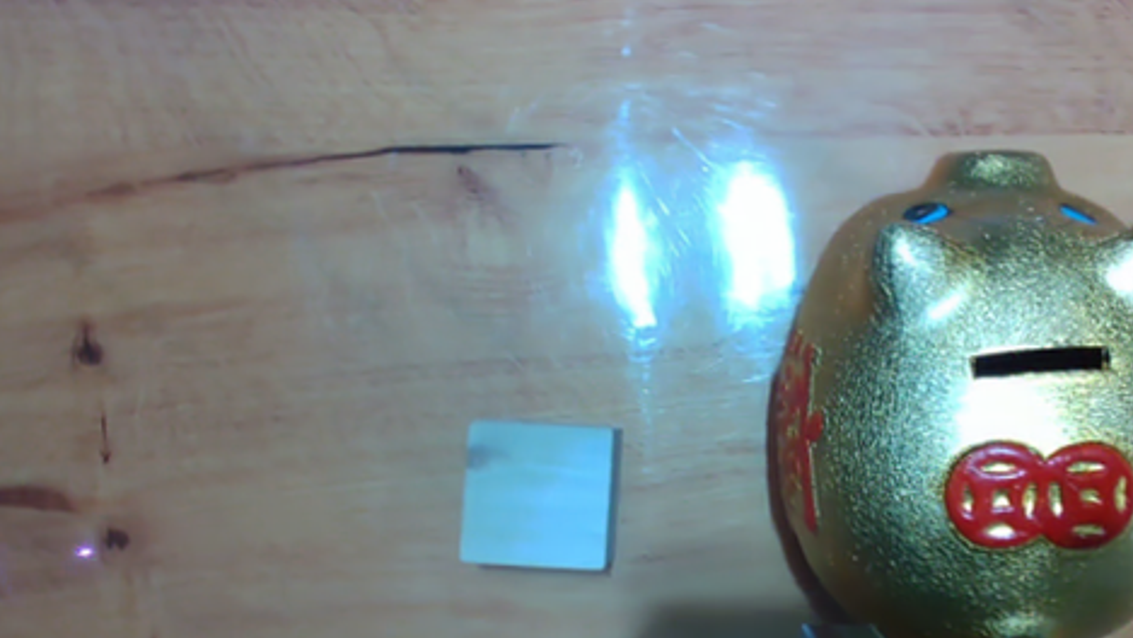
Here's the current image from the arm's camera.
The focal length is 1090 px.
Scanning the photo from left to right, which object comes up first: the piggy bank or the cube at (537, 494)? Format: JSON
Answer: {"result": "the cube"}
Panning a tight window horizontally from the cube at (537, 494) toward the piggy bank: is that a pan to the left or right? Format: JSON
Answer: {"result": "right"}
